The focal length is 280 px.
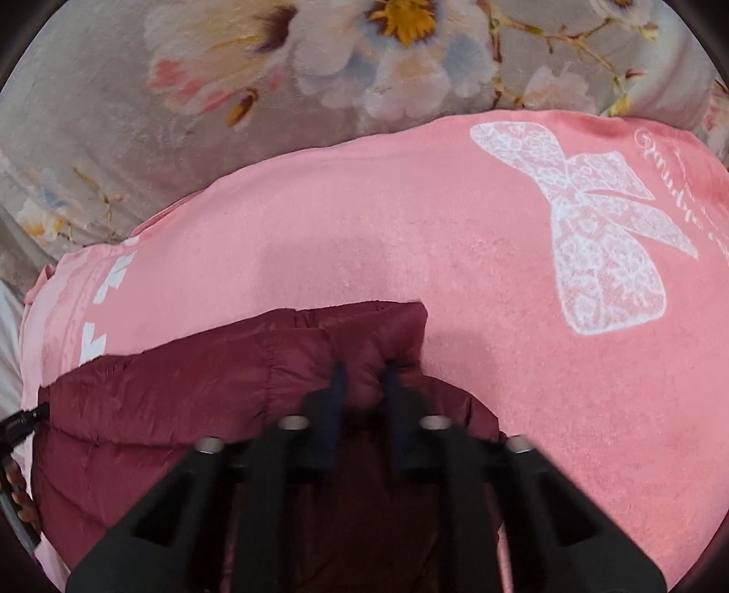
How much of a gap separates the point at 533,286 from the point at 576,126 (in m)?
0.288

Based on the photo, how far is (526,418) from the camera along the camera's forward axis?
115mm

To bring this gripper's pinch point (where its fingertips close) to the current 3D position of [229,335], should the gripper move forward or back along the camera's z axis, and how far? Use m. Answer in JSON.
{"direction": "forward", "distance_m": 0.029}

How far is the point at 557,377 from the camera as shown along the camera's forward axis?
121mm

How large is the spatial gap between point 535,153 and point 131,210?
0.571 meters

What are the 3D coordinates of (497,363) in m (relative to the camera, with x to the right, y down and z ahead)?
(0.071, 0.036, 0.135)

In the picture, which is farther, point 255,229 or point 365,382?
point 255,229

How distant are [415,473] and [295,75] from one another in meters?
0.319

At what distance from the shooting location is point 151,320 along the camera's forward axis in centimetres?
23.4

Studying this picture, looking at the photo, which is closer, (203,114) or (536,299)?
(536,299)

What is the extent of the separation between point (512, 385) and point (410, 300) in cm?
7.7

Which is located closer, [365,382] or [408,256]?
[365,382]

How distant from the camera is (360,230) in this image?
20.0 cm

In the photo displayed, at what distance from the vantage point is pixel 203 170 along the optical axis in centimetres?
30.0

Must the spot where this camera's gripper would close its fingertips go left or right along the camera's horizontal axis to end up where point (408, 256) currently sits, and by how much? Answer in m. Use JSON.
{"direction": "right", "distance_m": 0.028}

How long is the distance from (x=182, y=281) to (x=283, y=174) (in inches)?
6.06

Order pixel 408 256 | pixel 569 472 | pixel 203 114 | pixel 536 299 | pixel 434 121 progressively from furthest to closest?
pixel 434 121 → pixel 203 114 → pixel 408 256 → pixel 536 299 → pixel 569 472

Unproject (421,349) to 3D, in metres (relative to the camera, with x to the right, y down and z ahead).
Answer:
(0.029, 0.027, 0.139)

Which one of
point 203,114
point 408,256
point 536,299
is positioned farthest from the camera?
point 203,114

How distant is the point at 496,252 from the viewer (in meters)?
0.169

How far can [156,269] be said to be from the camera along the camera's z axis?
26.5 centimetres

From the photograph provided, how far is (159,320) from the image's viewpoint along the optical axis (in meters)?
0.230

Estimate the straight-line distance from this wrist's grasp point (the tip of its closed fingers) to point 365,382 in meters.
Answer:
0.015

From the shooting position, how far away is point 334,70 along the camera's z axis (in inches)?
8.52

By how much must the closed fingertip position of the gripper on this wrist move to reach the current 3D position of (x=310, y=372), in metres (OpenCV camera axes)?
(-0.028, 0.001, 0.003)

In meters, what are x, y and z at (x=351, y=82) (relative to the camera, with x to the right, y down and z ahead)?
(-0.014, -0.226, 0.234)

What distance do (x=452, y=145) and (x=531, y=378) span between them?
24.8 cm
